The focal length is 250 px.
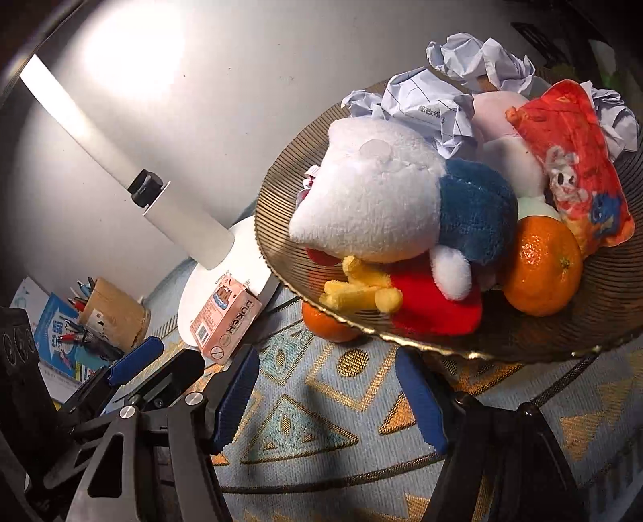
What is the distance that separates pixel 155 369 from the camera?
0.255m

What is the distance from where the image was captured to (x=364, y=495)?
0.089m

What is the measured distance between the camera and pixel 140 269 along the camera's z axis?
323 mm

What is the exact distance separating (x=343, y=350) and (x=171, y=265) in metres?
0.323

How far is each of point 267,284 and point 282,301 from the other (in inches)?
0.70

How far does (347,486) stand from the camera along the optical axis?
0.096 m

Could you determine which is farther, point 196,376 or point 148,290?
point 148,290

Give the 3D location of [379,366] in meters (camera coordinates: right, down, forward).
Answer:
(0.030, 0.044, 0.127)

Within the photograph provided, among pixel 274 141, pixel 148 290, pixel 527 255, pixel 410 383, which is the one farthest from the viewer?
pixel 148 290

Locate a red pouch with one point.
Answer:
(574, 160)

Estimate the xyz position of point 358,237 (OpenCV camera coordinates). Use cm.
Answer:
(1.0, -1.4, 7.3)

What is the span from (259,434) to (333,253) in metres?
0.131

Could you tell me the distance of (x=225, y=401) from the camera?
0.240 ft

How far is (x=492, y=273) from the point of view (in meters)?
0.074

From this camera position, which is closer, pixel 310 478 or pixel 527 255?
pixel 527 255

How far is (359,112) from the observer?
6.37 inches

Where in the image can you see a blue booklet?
(56, 333)

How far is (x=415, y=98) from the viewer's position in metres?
0.087

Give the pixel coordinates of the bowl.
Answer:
[562,337]

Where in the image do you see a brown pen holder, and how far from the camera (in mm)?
[112, 313], 281 mm

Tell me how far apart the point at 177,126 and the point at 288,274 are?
254 millimetres
